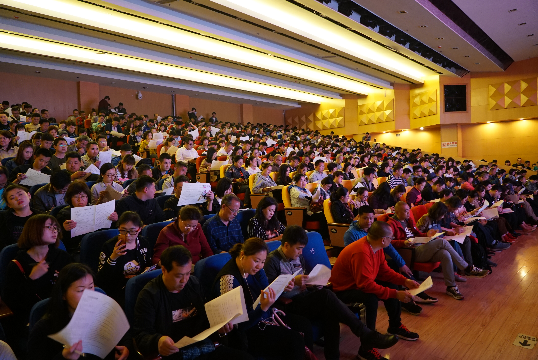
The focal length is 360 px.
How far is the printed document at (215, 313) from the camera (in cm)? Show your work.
Opposite edges: (174, 344), (247, 312)
Actual size: about 43.0 cm
Apparent size = sqrt((247 - 174)^2 + (344 - 312)^2) = 80 px
Depth = focal length * actual size / apparent size = 360 * 43.0 / 80 = 193.5 cm
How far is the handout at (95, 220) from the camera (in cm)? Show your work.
Opposite edges: (70, 219), (114, 210)
Actual size: about 36.8 cm
Apparent size = sqrt((114 - 70)^2 + (219 - 210)^2) = 45 px
Depth = focal length * actual size / apparent size = 360 * 36.8 / 45 = 294.4 cm
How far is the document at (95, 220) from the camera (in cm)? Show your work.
Opposite edges: (70, 218), (114, 210)
Actual size: about 36.9 cm
Apparent size = sqrt((114 - 70)^2 + (218 - 210)^2) = 45 px
Depth = focal length * actual size / apparent size = 360 * 36.9 / 45 = 295.2 cm
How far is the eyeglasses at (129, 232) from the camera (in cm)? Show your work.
Opposite edges: (118, 231), (138, 231)
Actual size: about 14.6 cm
Apparent size = 138 - 118 = 20 px
Depth = focal length * actual size / apparent size = 360 * 14.6 / 20 = 262.8 cm
